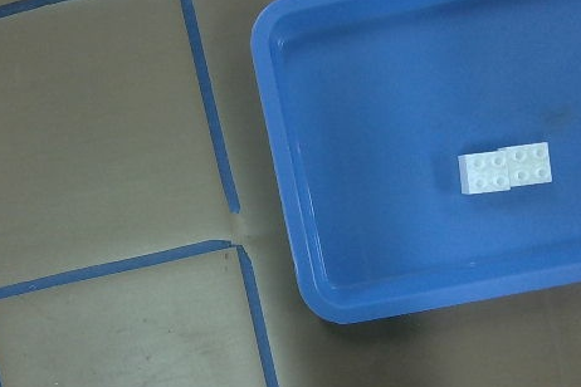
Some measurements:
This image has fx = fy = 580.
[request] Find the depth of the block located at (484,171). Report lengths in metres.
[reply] About 0.464 m from the camera.
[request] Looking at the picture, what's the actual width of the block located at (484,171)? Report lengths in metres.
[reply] 0.035 m wide.
